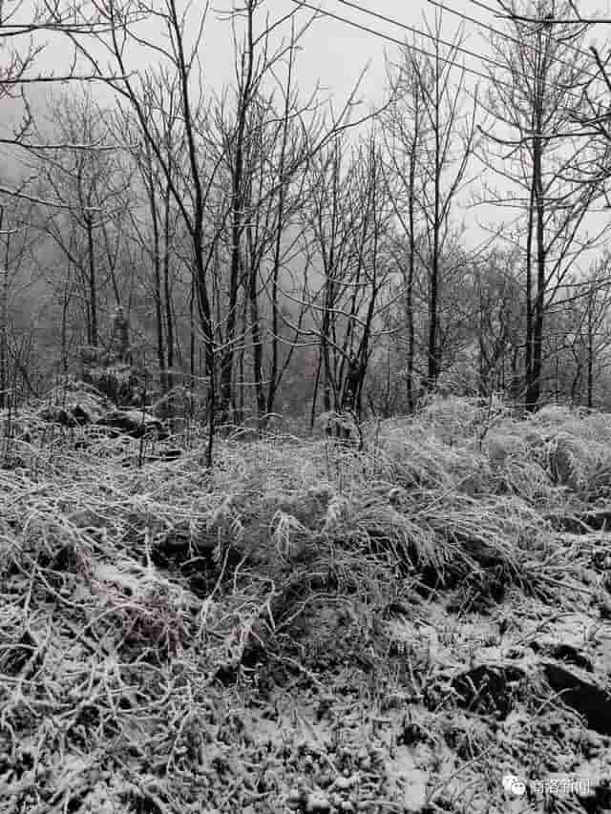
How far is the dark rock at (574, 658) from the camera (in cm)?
250.8
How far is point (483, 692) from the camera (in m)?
2.37
